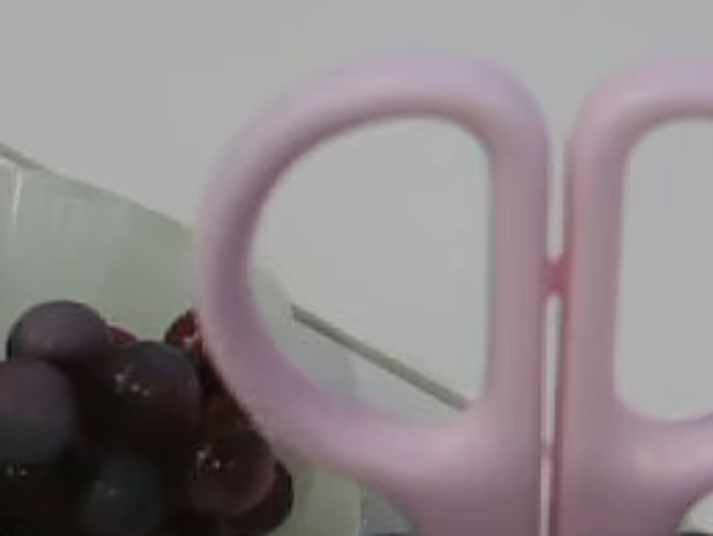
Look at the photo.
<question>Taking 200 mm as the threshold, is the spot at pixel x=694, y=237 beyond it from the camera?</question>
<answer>yes</answer>
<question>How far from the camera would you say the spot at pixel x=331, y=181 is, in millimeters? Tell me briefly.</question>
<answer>The distance from the camera to the spot at pixel x=331, y=181 is 427 mm.</answer>
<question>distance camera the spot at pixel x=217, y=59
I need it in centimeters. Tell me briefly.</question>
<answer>Along the camera's viewing axis, the spot at pixel x=217, y=59 is 48.0 cm out.</answer>
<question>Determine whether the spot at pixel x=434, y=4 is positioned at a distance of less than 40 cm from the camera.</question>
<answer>no</answer>
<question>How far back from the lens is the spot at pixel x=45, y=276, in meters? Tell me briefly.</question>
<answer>The z-distance from the camera to the spot at pixel x=45, y=276 is 0.361 m.</answer>
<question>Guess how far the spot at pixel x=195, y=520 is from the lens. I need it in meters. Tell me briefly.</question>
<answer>The camera sees the spot at pixel x=195, y=520 at a depth of 0.256 m.</answer>
